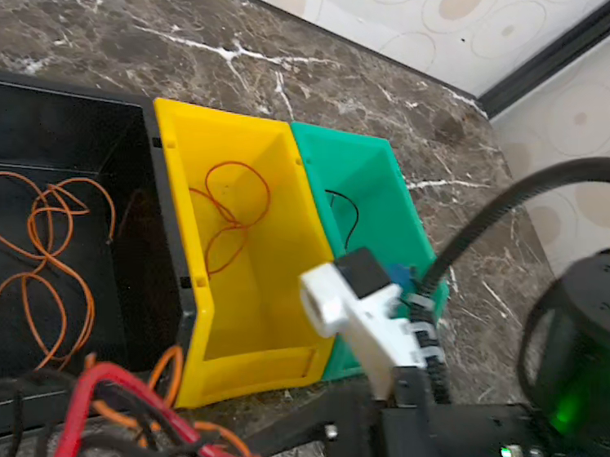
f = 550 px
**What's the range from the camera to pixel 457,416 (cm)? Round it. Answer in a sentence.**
The z-distance from the camera to pixel 457,416 is 26cm.

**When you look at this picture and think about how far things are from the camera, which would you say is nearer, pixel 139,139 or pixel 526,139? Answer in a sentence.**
Comparing pixel 139,139 and pixel 526,139, the smaller distance from the camera belongs to pixel 139,139.

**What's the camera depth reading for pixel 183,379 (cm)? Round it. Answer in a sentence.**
Looking through the camera, pixel 183,379 is about 32cm away.

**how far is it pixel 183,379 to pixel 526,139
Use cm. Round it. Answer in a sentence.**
Measured in 3D, the distance from pixel 183,379 to pixel 526,139 is 77cm.

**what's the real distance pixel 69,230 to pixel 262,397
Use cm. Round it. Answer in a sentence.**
Pixel 69,230 and pixel 262,397 sit about 18cm from each other.

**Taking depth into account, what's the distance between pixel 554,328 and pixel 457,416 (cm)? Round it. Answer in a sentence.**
The distance from pixel 554,328 to pixel 457,416 is 6cm.

